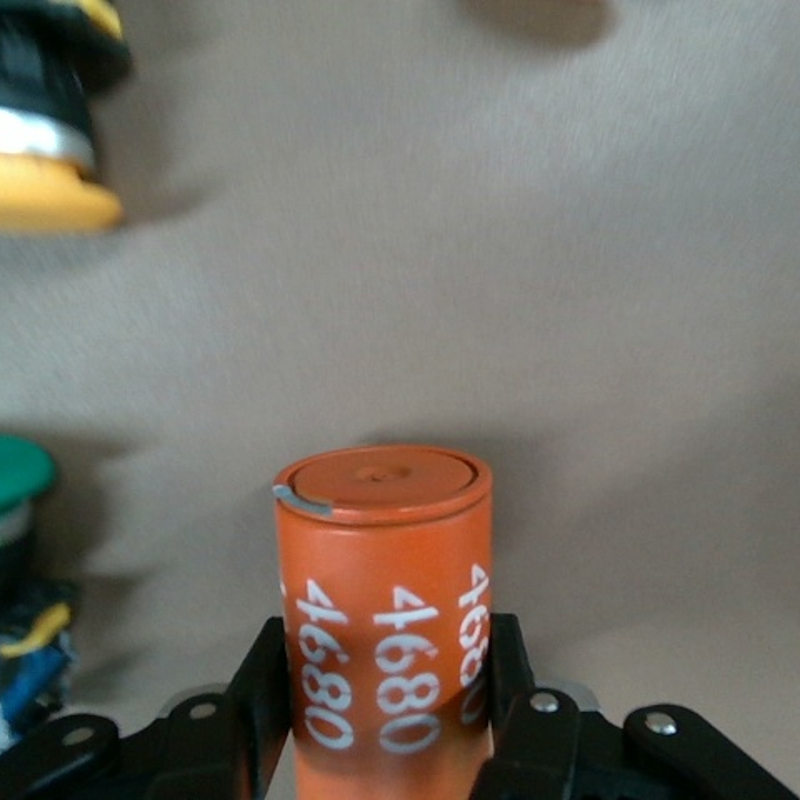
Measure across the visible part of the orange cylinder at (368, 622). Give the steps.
Real size: about 4.1 cm
Endpoints: (285, 622), (489, 622)
Size in pixels = 489 - 285 = 204 px
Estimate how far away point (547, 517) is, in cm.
16.5
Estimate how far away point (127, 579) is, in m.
0.170
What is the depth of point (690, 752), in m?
0.100
